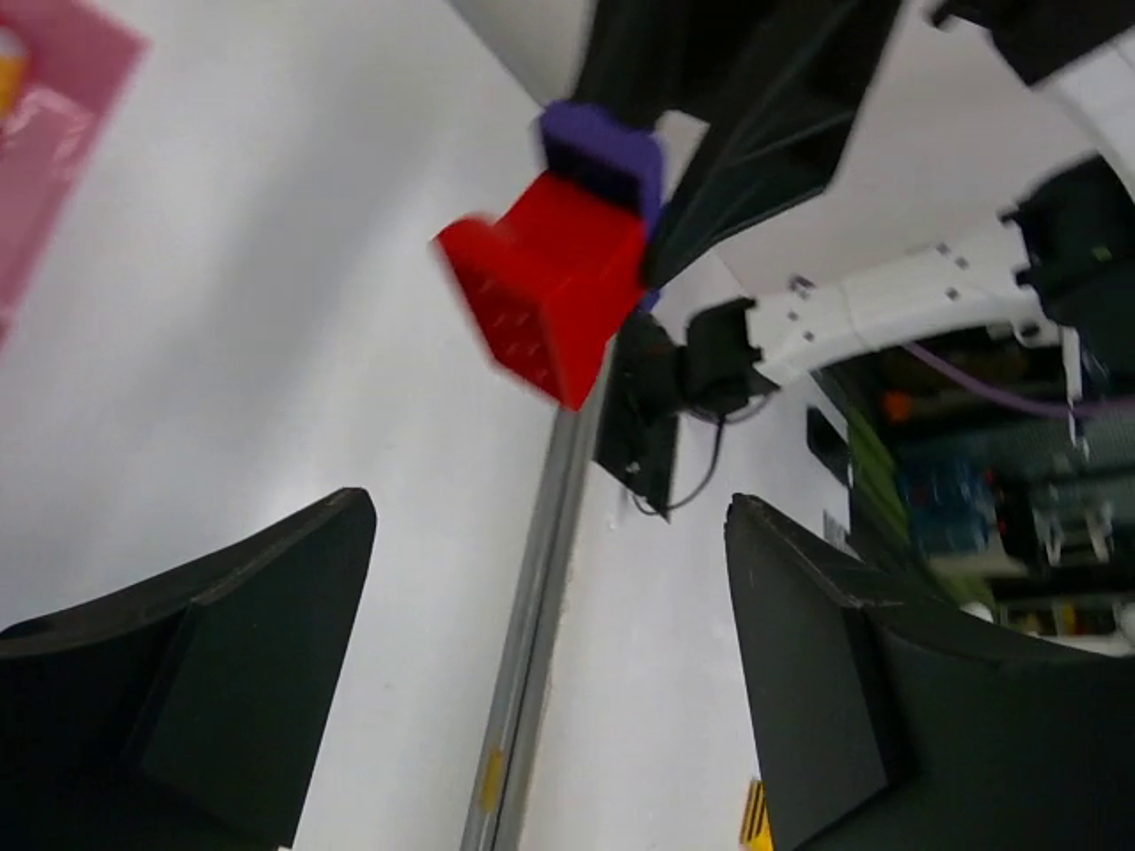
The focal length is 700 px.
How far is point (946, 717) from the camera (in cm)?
6.3
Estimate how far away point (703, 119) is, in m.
0.232
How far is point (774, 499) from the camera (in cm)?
87.7
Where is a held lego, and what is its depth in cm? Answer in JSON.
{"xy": [550, 293], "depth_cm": 14.9}
